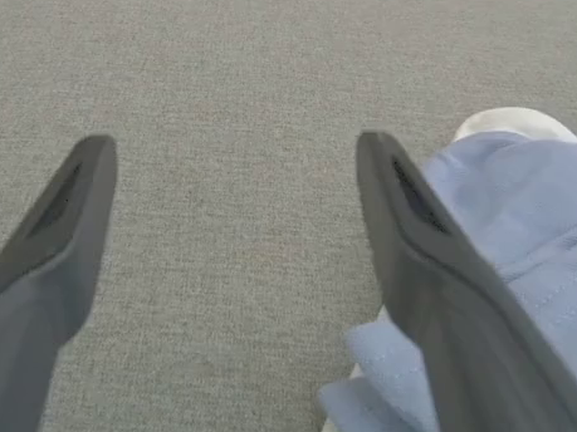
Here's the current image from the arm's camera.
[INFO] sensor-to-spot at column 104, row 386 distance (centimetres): 20.5
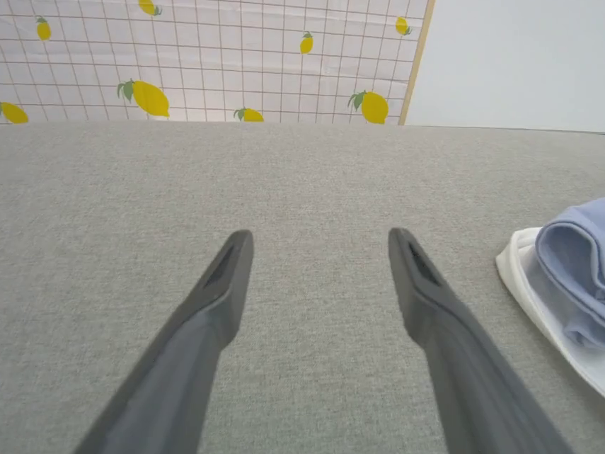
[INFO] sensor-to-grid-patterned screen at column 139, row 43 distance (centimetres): 78.7
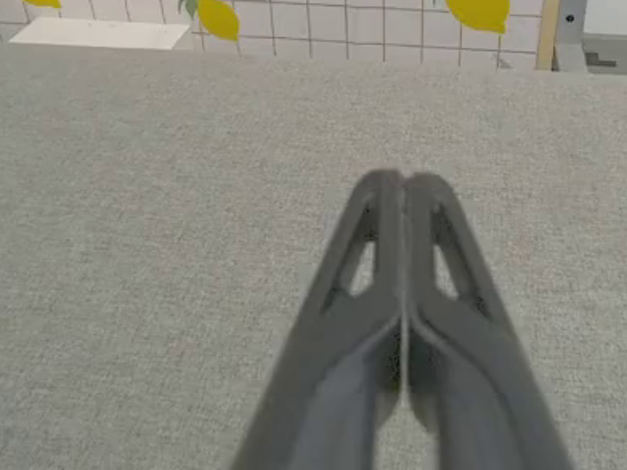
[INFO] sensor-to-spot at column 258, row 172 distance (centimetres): 38.0
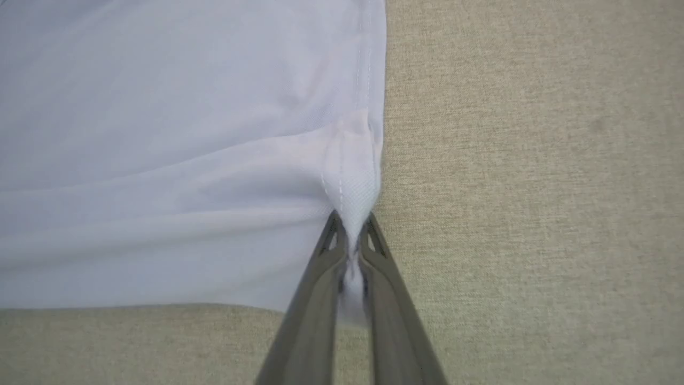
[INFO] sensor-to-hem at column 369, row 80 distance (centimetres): 15.2
